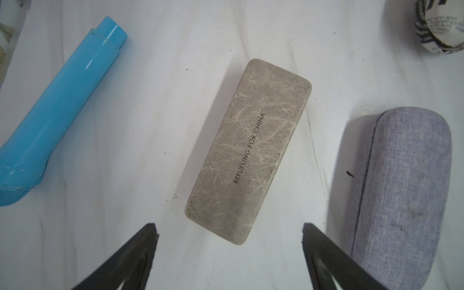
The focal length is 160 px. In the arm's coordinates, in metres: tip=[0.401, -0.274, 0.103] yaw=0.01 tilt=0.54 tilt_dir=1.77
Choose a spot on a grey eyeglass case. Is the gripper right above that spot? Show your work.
Grey eyeglass case: at (398, 200)
Going straight down, the gripper lands at: (236, 203)
Gap right in the picture: about 0.136 m
Gap up in the picture: about 0.006 m
Picture right, in the arm's axes = (cos(yaw), sin(yaw)) = (cos(0.01), sin(0.01)) = (1.000, 0.010)
Picture up, in the arm's axes = (-sin(yaw), cos(yaw)) = (-0.010, 1.000)
Move = gap right * picture right + gap up * picture up = 0.136 * (1.000, 0.010) + 0.006 * (-0.010, 1.000) = (0.136, 0.007) m
Goal = tip + move = (0.401, -0.274) + (0.136, 0.007) = (0.537, -0.267) m
Length of the move = sqrt(0.136^2 + 0.007^2) = 0.136 m
Lined up (within 0.02 m)? 0.136 >= 0.02, so no
